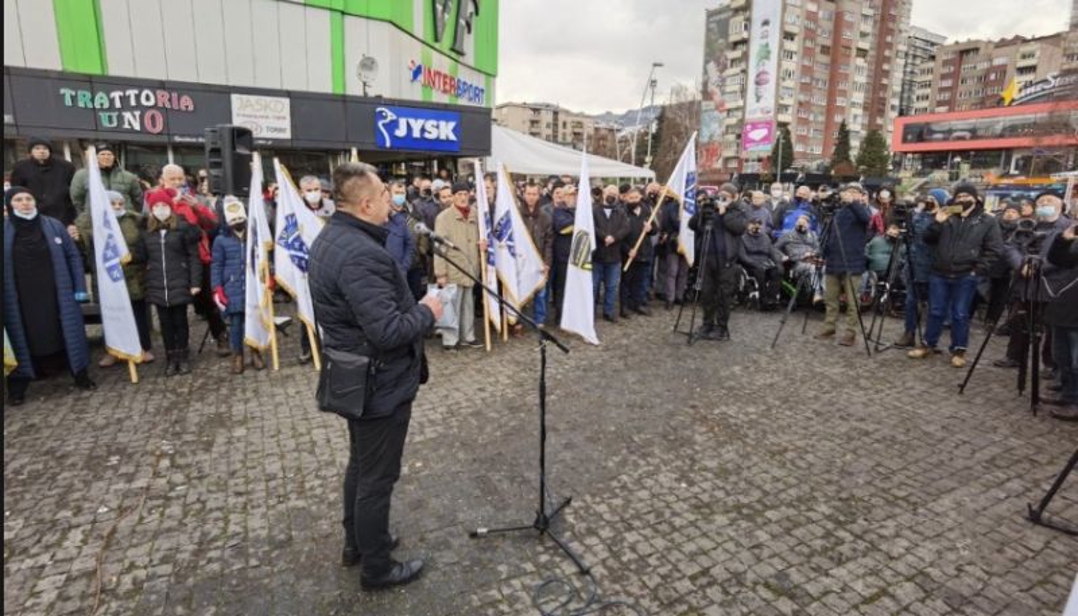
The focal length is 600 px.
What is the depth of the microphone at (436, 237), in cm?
364.6
